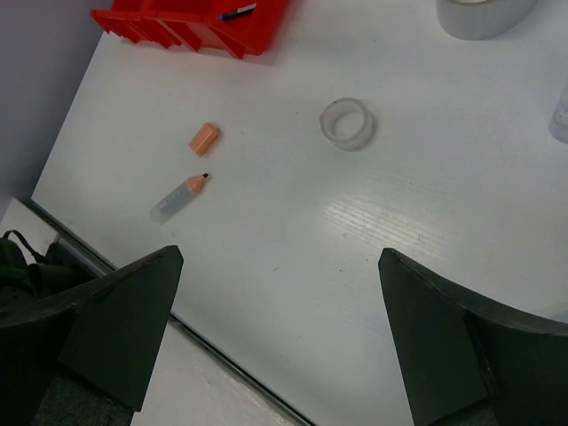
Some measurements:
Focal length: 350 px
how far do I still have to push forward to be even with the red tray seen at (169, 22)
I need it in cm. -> 39.5
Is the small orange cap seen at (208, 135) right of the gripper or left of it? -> left
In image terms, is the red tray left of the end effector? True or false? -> true
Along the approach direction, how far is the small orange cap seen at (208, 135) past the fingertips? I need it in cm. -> 27.6
